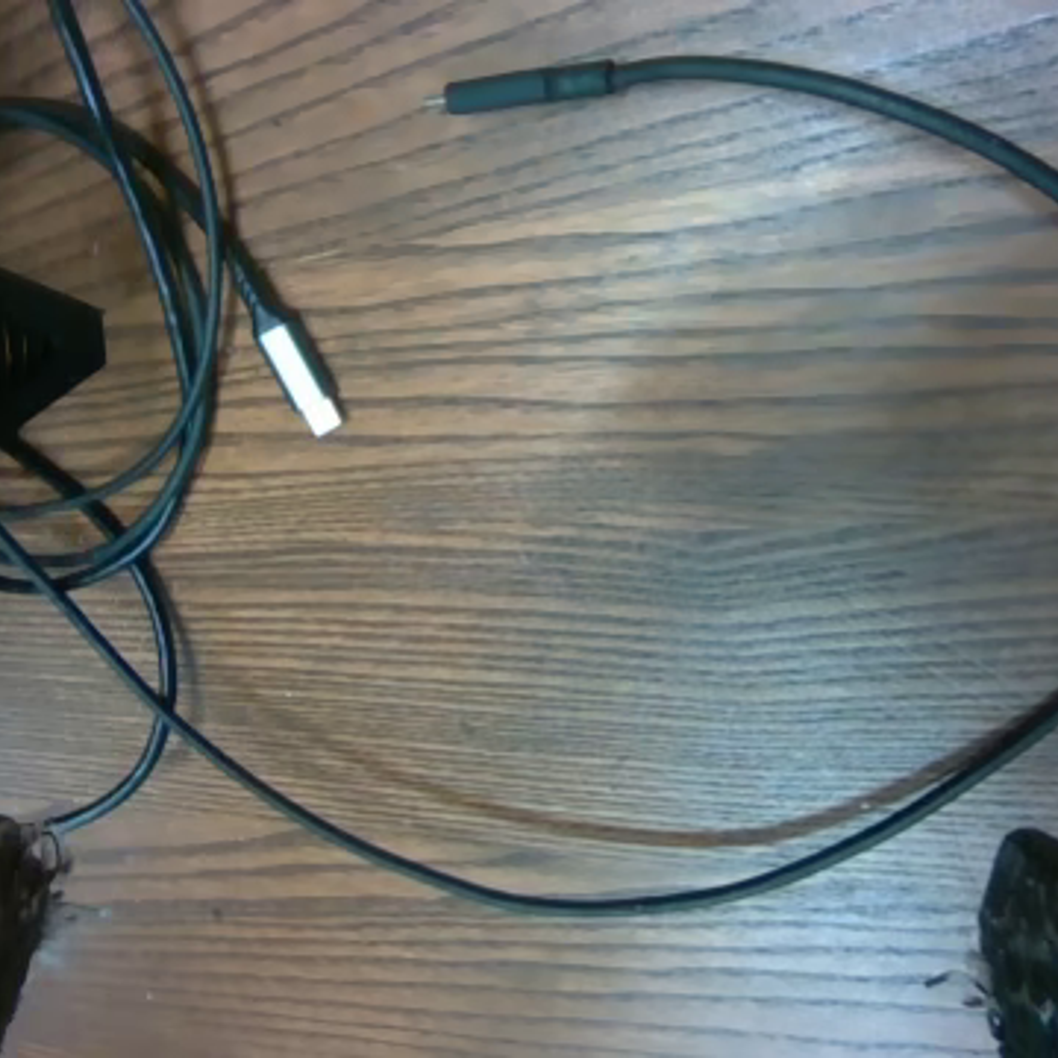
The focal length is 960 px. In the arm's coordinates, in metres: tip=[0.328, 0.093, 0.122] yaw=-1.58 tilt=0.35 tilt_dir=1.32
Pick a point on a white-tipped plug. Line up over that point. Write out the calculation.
White-tipped plug: pixel (295, 377)
Spot straight below the gripper: (729, 495)
Gap right in the picture: about -0.107 m
Gap up in the picture: about 0.019 m
Picture right, in the arm's axes = (cos(yaw), sin(yaw)) = (cos(-1.58), sin(-1.58)) = (-0.009, -1.000)
Picture up, in the arm's axes = (-sin(yaw), cos(yaw)) = (1.000, -0.009)
Move = gap right * picture right + gap up * picture up = -0.107 * (-0.009, -1.000) + 0.019 * (1.000, -0.009) = (0.020, 0.107) m
New position = tip + move = (0.328, 0.093) + (0.020, 0.107) = (0.348, 0.200) m
Length of the move = sqrt(0.020^2 + 0.107^2) = 0.109 m
Lined up before moving (within 0.02 m)? 0.109 >= 0.02, so no
